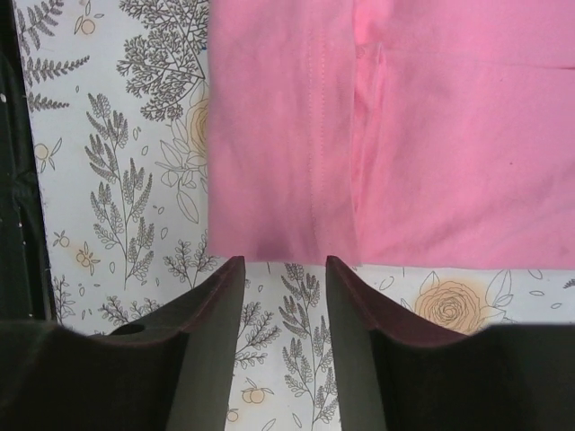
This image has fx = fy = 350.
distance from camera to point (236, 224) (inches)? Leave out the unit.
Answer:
7.6
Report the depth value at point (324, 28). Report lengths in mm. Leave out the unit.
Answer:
168
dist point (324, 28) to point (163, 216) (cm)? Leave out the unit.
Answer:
13.1
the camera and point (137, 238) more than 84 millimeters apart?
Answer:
yep
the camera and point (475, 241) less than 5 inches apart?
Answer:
nope
